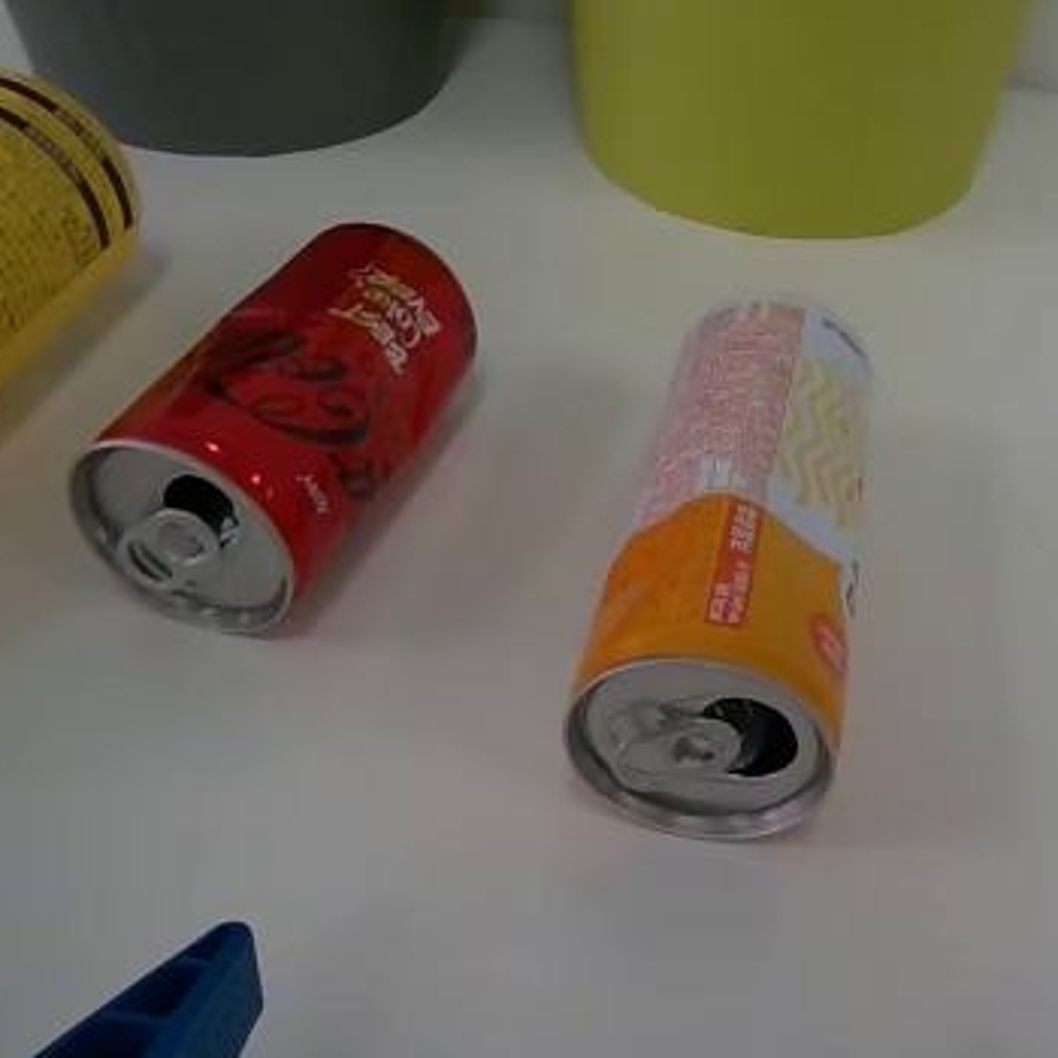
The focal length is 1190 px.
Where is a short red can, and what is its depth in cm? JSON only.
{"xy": [228, 488], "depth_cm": 24.2}
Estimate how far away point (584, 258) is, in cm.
40.2
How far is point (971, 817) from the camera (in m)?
0.25
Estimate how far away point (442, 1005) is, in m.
0.21
